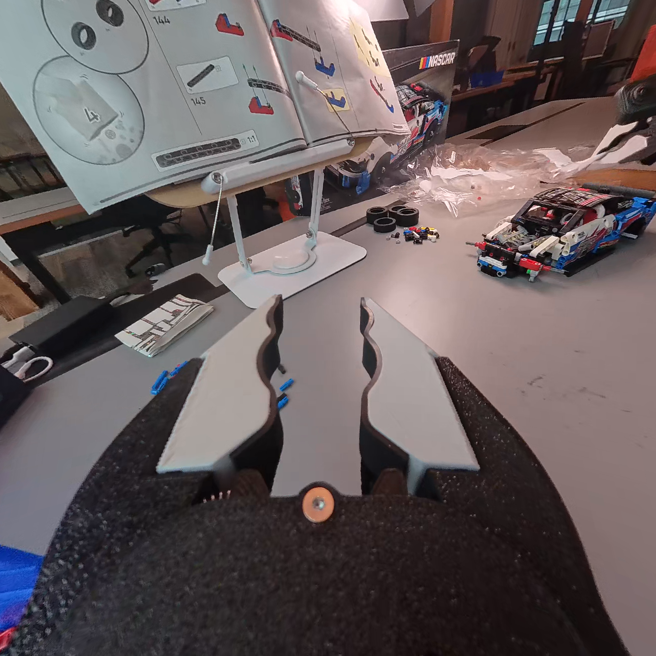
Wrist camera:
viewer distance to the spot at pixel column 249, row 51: 0.289m
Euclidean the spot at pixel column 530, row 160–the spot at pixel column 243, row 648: 0.835m
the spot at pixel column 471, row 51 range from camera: 2.621m
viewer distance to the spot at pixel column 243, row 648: 0.037m
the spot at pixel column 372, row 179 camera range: 0.658m
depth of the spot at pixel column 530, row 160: 0.604m
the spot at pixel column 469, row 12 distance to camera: 3.843m
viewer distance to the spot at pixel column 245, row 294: 0.417m
